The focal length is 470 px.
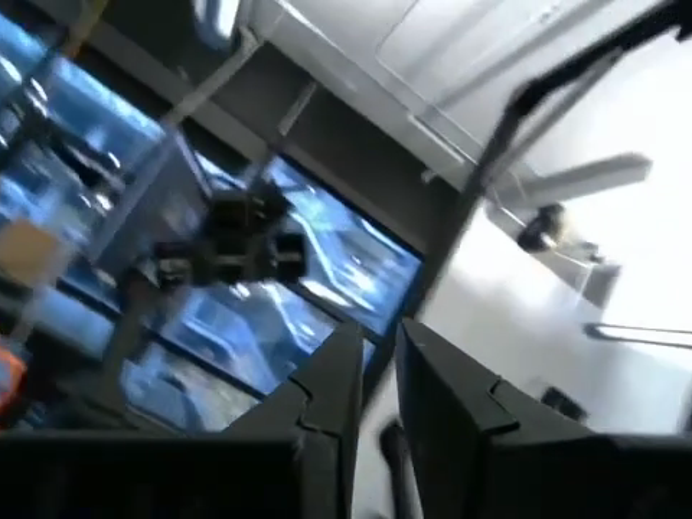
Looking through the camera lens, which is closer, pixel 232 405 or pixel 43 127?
pixel 43 127

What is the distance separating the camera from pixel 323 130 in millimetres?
3297

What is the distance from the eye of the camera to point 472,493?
61 millimetres

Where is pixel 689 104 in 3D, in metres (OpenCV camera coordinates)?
(1.639, -0.739, 2.242)

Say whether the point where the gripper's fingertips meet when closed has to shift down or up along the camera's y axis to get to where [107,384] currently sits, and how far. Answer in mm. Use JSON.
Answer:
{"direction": "down", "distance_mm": 175}

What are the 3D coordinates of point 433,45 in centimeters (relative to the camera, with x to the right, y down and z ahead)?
(49.0, -120.8, 264.4)

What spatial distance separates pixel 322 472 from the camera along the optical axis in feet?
0.146

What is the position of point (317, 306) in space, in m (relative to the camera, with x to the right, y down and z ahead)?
(-0.205, 0.338, 3.366)

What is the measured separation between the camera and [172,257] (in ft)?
1.922

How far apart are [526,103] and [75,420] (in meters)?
0.948

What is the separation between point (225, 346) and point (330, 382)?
321.2cm

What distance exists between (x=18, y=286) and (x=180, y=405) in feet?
1.640

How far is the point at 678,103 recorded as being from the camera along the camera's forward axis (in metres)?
2.264

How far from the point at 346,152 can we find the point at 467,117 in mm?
861

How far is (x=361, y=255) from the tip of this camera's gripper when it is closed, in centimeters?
339.1

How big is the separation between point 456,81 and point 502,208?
107.5 cm

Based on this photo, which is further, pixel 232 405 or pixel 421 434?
pixel 232 405

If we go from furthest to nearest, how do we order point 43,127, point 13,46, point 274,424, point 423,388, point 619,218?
point 619,218 → point 13,46 → point 43,127 → point 423,388 → point 274,424

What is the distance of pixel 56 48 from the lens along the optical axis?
264.2cm

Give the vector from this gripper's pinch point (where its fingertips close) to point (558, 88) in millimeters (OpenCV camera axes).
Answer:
(369, -324, 724)

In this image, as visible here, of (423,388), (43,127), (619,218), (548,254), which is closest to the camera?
(423,388)

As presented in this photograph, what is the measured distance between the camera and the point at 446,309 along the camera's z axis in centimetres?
330.0

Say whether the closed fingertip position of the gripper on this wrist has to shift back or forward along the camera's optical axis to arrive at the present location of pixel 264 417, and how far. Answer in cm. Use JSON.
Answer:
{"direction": "back", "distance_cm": 4.7}

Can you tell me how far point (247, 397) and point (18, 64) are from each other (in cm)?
244.1

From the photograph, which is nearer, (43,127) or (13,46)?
(43,127)

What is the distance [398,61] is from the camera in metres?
2.861

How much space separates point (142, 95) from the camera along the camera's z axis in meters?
2.832
